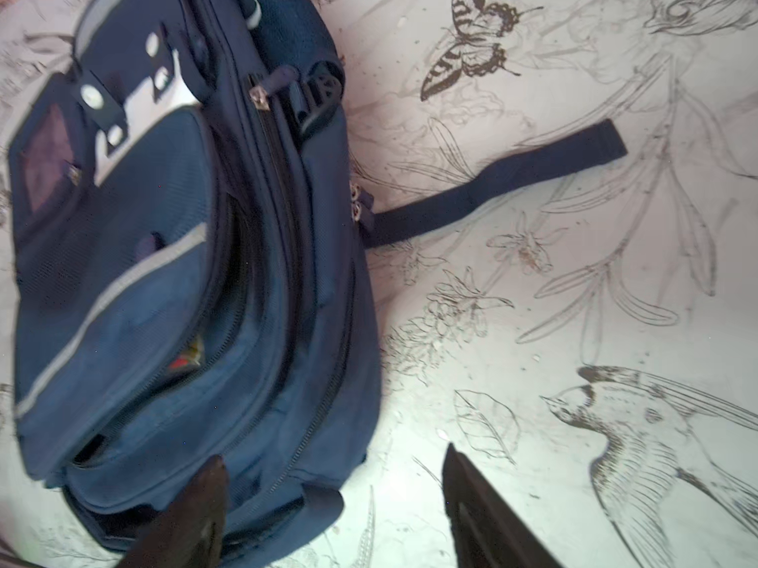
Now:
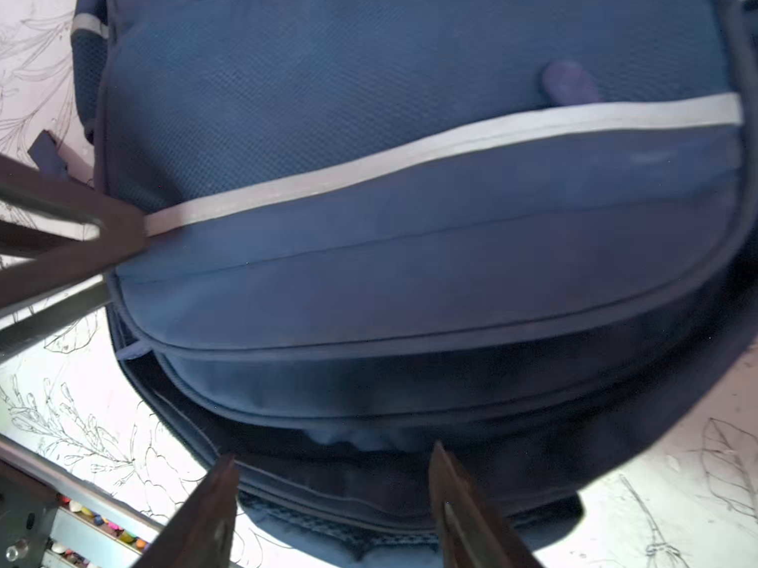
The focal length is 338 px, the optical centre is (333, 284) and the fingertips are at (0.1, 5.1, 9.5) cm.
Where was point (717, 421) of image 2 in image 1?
[460, 391]
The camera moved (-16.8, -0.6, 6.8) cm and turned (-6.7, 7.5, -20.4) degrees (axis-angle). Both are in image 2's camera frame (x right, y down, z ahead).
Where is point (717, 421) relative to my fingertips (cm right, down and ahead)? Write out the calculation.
Same point in image 1: (460, 391)
Lens distortion: small
Without the rotation = (460, 391) rotated by (6.7, -7.5, 20.4) degrees = (374, 374)
Parallax in x = 374 - 717 = -343 px
Pixels from centre = 374 - 333 = 41 px
Depth = (focal length · move right - pixels from centre · move ahead) / parallax = (338 · (-16.8) - 41 · 6.8) / (-343) = (-5678.4 - 278.8) / (-343) = -5957.2 / (-343) = 17.4 cm
Right of the camera ≈ 19.8 cm
Down from the camera ≈ 6.6 cm
Offset = (right, down, depth) - fingertips = (19.8, 6.6, 17.4) - (0.1, 5.1, 9.5) = (19.7, 1.5, 7.9) cm
Would closing now pinch that exact spot? no
